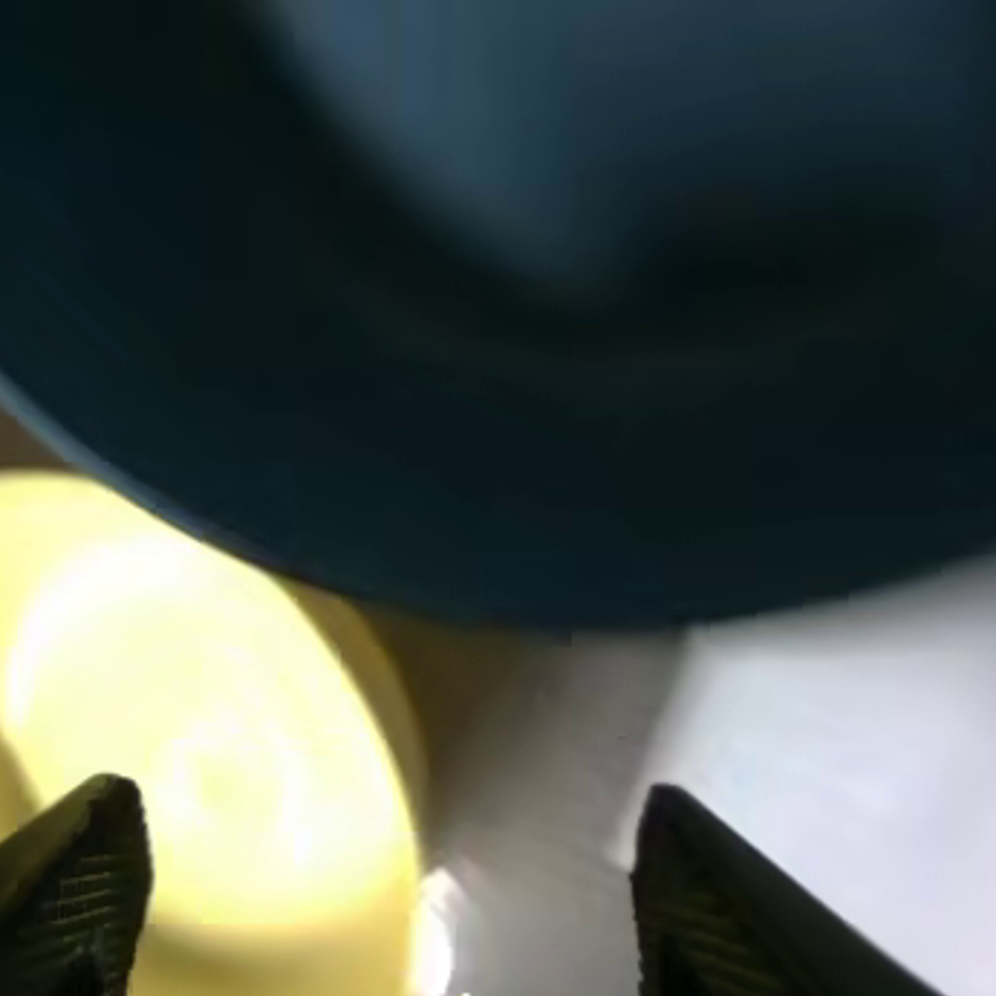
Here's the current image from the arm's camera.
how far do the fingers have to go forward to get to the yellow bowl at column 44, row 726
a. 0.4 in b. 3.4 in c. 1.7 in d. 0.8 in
b. 3.4 in
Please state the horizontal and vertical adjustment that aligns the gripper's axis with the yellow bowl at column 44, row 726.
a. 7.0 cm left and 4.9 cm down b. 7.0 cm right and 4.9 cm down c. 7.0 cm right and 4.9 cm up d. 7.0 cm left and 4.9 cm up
a. 7.0 cm left and 4.9 cm down
